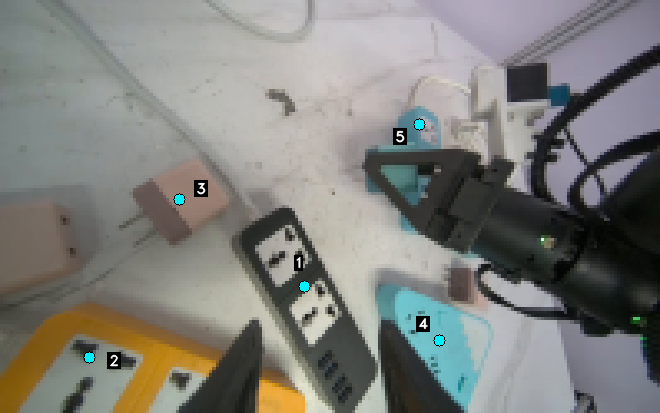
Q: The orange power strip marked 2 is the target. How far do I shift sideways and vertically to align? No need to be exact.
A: left 5 in, down 1 in
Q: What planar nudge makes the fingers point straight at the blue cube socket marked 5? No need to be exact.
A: right 5 in, up 1 in
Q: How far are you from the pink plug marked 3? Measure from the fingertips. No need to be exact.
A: 5 in
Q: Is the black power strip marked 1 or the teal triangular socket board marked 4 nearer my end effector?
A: the black power strip
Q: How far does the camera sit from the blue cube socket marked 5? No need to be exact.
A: 12 in
